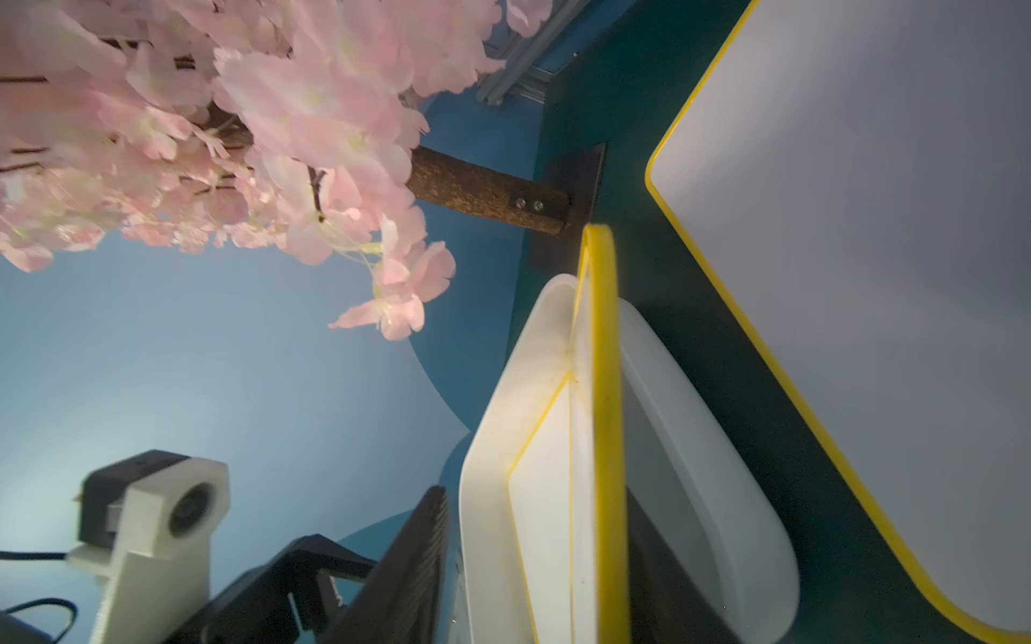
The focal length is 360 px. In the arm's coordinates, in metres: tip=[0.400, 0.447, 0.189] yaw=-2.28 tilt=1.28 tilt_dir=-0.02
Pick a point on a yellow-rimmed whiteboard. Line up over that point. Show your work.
Yellow-rimmed whiteboard: pixel (531, 591)
Going straight down, the gripper lands at: (863, 492)
Offset right in the image ~ -0.313 m
Offset up in the image ~ -0.111 m
Image right, in the arm's axes = (cos(yaw), sin(yaw)) = (cos(-2.28), sin(-2.28)) = (-0.651, -0.759)
Image up, in the arm's axes = (-sin(yaw), cos(yaw)) = (0.759, -0.651)
Move = offset right * image right + offset up * image up = -0.313 * (-0.651, -0.759) + (-0.111) * (0.759, -0.651) = (0.120, 0.310) m
Target = tip + move = (0.400, 0.447) + (0.120, 0.310) = (0.520, 0.757) m
Distance to move = sqrt(0.120**2 + 0.310**2) = 0.332 m
Lined up before the move (within 0.02 m)? 0.332 >= 0.02, so no
